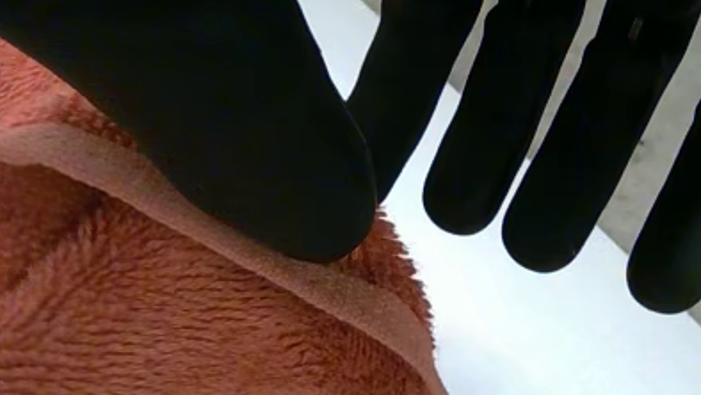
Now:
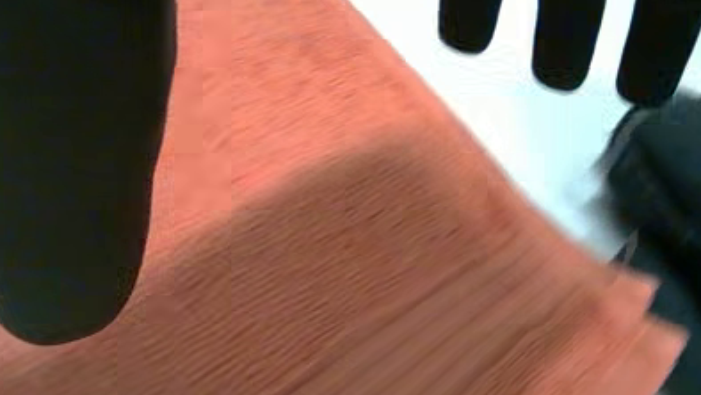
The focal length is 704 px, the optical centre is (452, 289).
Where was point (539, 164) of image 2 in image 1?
out of view
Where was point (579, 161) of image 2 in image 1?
out of view
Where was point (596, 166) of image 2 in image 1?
out of view
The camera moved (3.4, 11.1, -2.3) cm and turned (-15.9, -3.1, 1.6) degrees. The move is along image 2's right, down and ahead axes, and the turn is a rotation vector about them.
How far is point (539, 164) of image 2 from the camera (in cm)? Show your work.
Same point in image 1: out of view, so can't triangulate
Depth: about 30.4 cm
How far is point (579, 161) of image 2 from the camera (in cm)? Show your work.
Same point in image 1: out of view, so can't triangulate
Depth: about 32.4 cm
